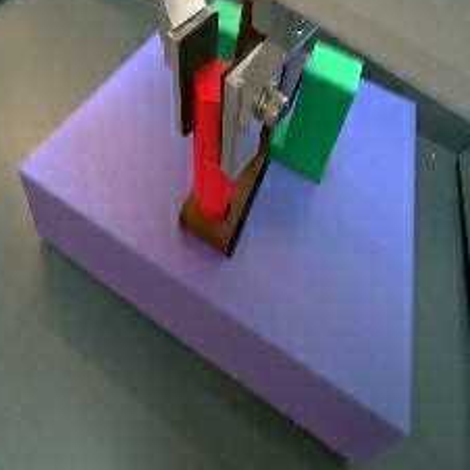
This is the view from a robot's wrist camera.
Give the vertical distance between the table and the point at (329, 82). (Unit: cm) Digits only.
10.7
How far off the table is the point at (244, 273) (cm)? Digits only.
5.4
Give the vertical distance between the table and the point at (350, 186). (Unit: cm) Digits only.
5.4
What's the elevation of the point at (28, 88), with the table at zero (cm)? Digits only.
0.0
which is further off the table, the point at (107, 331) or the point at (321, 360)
point at (321, 360)
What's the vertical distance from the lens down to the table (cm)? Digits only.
20.2
